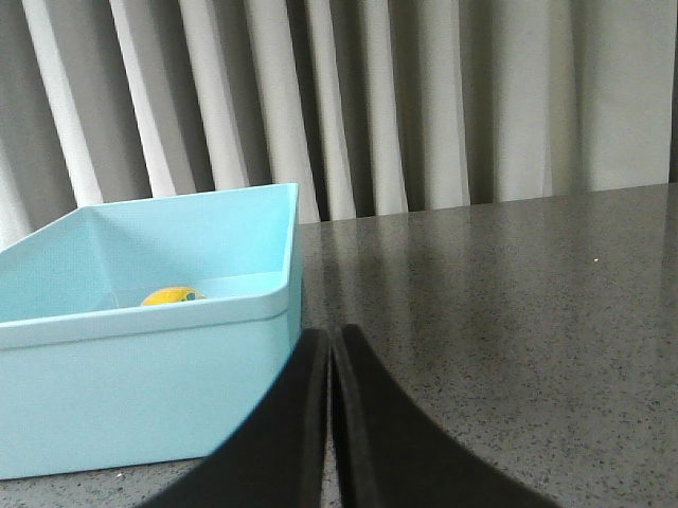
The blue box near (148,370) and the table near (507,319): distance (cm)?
about 28.0 cm
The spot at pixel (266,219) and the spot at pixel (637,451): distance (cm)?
about 40.2 cm
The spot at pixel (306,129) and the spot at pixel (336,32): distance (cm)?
about 13.9 cm
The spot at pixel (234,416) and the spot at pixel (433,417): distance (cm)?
about 11.9 cm
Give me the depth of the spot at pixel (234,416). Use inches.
about 11.4 in
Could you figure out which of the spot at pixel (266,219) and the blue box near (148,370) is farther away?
the spot at pixel (266,219)
